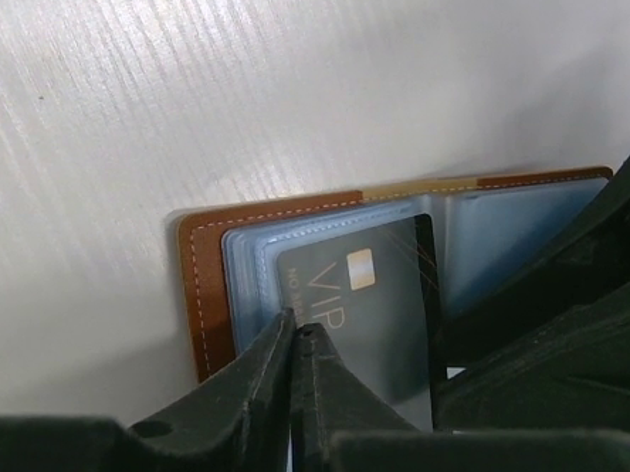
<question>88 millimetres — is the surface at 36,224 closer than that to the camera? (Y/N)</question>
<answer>N</answer>
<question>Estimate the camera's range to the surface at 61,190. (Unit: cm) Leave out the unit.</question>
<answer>12.8</answer>
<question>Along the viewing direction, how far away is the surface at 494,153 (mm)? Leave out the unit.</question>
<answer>196</answer>
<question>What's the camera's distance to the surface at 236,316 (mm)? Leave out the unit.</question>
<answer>149</answer>
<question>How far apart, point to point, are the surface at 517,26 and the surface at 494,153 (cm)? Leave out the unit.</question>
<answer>4.4</answer>
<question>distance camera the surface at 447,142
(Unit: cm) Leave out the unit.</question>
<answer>18.5</answer>
